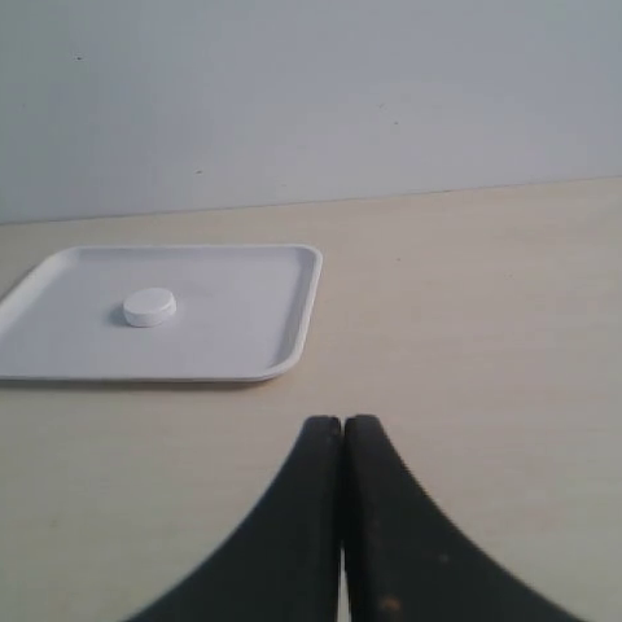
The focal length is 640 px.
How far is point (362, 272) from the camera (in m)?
0.56
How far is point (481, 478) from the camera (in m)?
0.36
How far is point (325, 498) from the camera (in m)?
0.09
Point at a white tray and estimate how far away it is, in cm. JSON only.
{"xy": [239, 324], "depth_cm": 49.8}
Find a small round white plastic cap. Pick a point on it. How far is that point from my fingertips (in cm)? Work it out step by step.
Where the fingertips would meet: pixel (345, 466), depth ≈ 12.0 cm
Small round white plastic cap: pixel (147, 307), depth ≈ 50.7 cm
Ahead = object depth - fingertip depth = 50.7 - 12.0 = 38.7 cm
Right of the fingertips ≈ -15.2 cm
Down from the fingertips ≈ -1.8 cm
Straight-line distance = √(ahead² + right² + down²) = √(38.7² + (-15.2)² + (-1.8)²) = 41.6 cm
